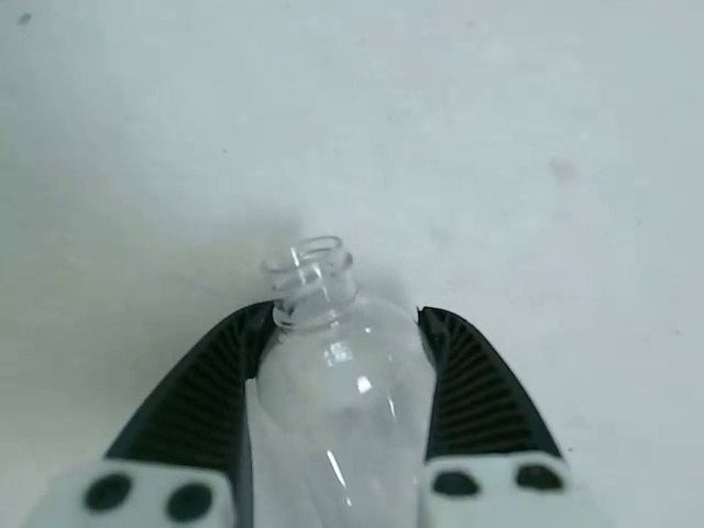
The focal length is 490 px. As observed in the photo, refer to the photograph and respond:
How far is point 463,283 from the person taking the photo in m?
0.139

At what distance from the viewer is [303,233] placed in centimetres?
13.1

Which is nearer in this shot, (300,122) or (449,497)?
(449,497)

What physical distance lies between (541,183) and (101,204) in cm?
11.4

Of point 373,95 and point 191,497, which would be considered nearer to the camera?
point 191,497

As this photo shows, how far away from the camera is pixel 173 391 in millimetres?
95

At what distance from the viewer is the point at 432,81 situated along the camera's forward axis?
0.406 feet

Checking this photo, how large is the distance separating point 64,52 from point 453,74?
3.63 inches

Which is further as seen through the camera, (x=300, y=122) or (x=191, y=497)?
(x=300, y=122)

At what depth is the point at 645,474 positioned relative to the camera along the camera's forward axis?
0.167m

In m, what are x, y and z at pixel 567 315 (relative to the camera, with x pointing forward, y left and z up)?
(0.146, -0.061, -0.015)

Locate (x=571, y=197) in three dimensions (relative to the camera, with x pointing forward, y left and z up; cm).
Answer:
(13.6, -5.8, 1.8)

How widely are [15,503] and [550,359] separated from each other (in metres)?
0.163

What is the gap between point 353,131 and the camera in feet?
0.409

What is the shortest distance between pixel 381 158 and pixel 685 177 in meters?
0.088

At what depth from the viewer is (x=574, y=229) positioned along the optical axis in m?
0.139

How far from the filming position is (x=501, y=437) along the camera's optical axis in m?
0.089
